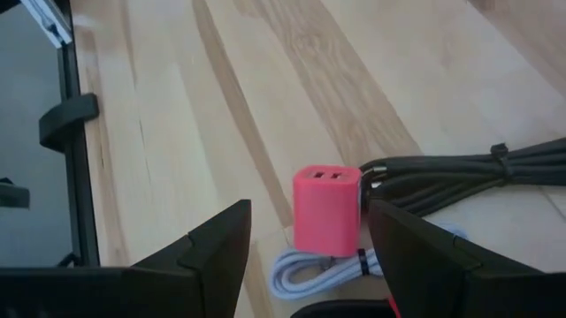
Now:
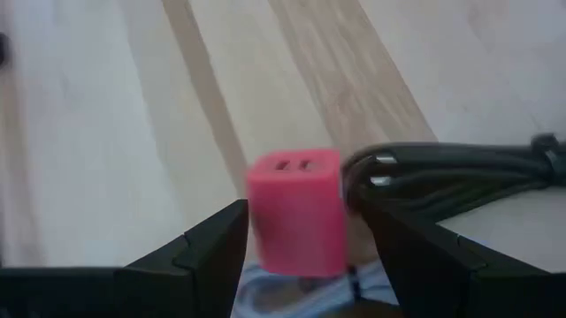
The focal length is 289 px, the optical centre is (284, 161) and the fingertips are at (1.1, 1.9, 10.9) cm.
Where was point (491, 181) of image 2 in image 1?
[461, 181]
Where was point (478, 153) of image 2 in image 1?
[449, 160]
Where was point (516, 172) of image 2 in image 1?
[479, 174]
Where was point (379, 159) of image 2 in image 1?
[376, 169]
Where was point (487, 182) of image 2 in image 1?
[459, 182]
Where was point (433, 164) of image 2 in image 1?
[415, 169]
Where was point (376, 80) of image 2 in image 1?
[373, 111]
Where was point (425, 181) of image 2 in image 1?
[410, 183]
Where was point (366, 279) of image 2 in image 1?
[371, 258]
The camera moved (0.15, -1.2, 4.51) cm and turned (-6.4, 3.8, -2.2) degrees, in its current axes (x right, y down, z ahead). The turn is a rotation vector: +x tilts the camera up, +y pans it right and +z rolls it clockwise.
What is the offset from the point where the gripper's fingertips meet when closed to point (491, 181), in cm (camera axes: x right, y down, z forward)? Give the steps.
In image 1: (461, 181)
Lens distortion: small
Without the rotation = (461, 181) rotated by (6.4, -3.8, 2.2) degrees = (435, 155)
Parallax in x = 435 - 491 = -56 px
Pixels from centre = 435 - 284 = 151 px
Depth = (focal length * move right - pixels from centre * move ahead) / parallax = (289 * 0.15 - 151 * 4.51) / (-56) = (43.35 - 681.01) / (-56) = -637.66 / (-56) = 11.4 cm
Right of the camera = (x - centre x) * depth / focal length = (491 - 284) * 11.4 / 289 = 8.2 cm
Down from the camera = (y - centre y) * depth / focal length = (181 - 161) * 11.4 / 289 = 0.8 cm
Offset = (right, down, depth) - fingertips = (8.2, 0.8, 11.4) - (1.1, 1.9, 10.9) = (7.1, -1.1, 0.5) cm
Between the fingers? no
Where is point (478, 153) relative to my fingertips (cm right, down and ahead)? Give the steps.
In image 1: (449, 160)
Lens distortion: small
Without the rotation = (449, 160) rotated by (6.4, -3.8, 2.2) degrees = (426, 134)
Parallax in x = 426 - 478 = -52 px
Pixels from centre = 426 - 284 = 142 px
Depth = (focal length * move right - pixels from centre * move ahead) / parallax = (289 * 0.15 - 142 * 4.51) / (-52) = (43.35 - 640.42) / (-52) = -597.07 / (-52) = 11.5 cm
Right of the camera = (x - centre x) * depth / focal length = (478 - 284) * 11.5 / 289 = 7.7 cm
Down from the camera = (y - centre y) * depth / focal length = (153 - 161) * 11.5 / 289 = -0.3 cm
Offset = (right, down, depth) - fingertips = (7.7, -0.3, 11.5) - (1.1, 1.9, 10.9) = (6.6, -2.2, 0.6) cm
Between the fingers? no
